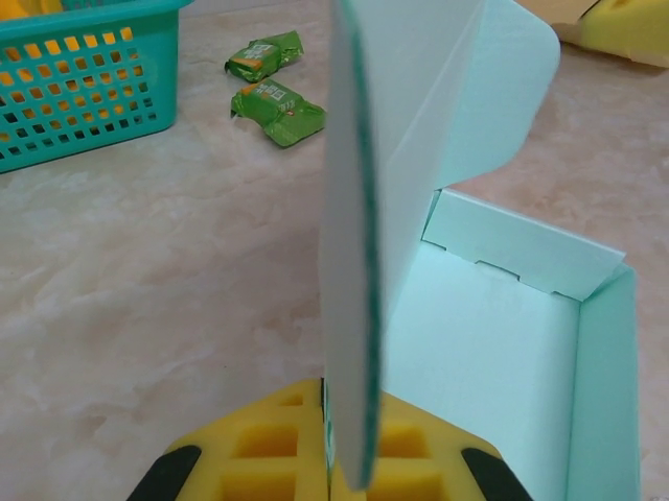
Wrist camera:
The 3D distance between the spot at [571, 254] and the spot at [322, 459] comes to 0.207 meters.
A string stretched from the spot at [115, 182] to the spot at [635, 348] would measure 0.325 meters.
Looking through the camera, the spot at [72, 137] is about 0.296 meters away.
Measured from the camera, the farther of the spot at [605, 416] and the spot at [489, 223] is the spot at [489, 223].
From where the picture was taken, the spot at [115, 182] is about 0.295 meters away.
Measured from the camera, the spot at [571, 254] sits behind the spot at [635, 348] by 0.038 meters.
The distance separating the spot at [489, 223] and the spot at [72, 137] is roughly 0.292 meters.
